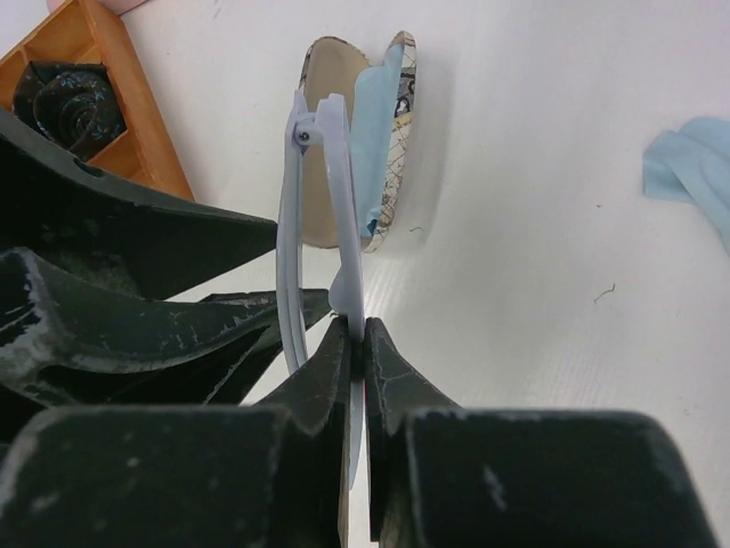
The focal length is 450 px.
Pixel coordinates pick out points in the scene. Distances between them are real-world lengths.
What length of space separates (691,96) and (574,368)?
0.631 feet

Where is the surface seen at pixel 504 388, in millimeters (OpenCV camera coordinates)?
(95, 77, 302)

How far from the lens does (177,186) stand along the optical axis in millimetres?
393

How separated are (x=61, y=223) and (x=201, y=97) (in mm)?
344

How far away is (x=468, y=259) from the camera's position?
1.053 ft

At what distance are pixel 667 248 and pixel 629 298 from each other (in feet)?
0.130

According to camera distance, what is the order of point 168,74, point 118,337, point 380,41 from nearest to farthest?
point 118,337 < point 380,41 < point 168,74

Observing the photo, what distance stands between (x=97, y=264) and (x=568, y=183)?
0.285m

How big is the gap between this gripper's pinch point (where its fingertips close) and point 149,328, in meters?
0.070

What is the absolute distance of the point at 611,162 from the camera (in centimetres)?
29.7

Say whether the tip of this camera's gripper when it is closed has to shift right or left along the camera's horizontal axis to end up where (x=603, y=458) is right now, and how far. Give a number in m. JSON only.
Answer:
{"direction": "right", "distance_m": 0.019}

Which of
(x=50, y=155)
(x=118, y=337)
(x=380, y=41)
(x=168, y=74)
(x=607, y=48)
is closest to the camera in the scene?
(x=118, y=337)

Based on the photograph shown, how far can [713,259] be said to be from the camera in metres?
0.272

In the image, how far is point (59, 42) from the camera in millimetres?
449

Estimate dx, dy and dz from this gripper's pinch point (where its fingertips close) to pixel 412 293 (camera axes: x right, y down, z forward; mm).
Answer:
(37, -3, 182)

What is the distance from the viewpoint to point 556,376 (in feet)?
0.962

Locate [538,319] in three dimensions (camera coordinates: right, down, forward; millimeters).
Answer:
(118, 30, 301)

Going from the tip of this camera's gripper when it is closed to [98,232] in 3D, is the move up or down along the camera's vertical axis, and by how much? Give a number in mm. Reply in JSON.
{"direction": "up", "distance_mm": 30}

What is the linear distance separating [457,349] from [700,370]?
0.480ft

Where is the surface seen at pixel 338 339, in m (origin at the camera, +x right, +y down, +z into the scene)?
(-0.007, 0.017, 0.119)

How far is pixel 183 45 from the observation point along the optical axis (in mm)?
436

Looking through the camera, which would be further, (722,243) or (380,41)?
(380,41)

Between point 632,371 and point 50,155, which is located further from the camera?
point 632,371

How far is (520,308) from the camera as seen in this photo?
0.305 meters

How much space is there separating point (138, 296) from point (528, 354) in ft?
0.796

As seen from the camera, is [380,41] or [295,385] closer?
[295,385]

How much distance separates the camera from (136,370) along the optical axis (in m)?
0.086
